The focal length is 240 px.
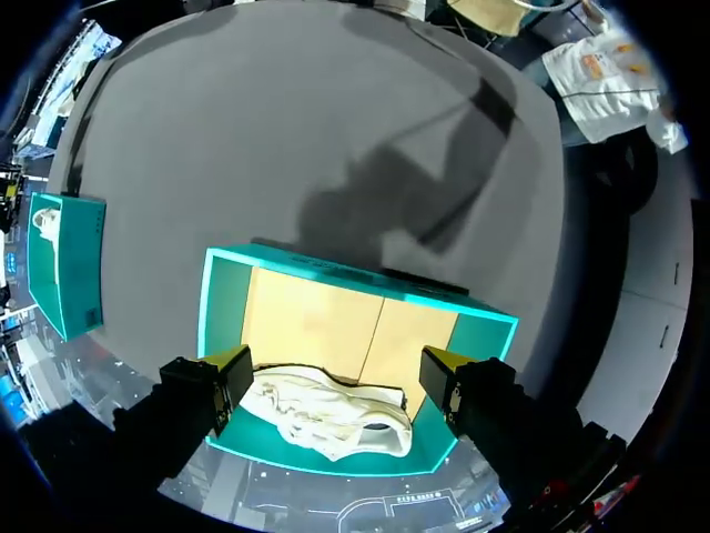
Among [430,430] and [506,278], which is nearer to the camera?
[430,430]

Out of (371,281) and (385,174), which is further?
(385,174)

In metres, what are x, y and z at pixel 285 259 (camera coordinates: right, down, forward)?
(-0.070, -0.008, 0.258)

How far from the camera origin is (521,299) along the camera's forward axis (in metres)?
0.392

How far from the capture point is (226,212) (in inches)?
13.02

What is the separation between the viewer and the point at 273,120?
0.319m

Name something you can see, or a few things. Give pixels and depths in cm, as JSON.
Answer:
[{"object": "shoe", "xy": [327, 412], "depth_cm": 29.0}]

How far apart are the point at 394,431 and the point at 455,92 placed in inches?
25.23

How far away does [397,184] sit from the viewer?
348 mm

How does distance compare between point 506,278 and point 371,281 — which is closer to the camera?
point 371,281

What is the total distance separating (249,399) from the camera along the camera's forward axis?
0.947 feet

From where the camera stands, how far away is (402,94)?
32.9 cm

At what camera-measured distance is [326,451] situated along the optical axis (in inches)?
10.38

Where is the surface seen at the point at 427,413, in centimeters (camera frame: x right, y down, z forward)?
(15.1, 28.0, 36.4)

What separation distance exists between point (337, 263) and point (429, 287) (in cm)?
15.4

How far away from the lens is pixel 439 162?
0.349 meters

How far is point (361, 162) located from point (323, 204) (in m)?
0.089

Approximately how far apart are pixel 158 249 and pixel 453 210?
527 mm
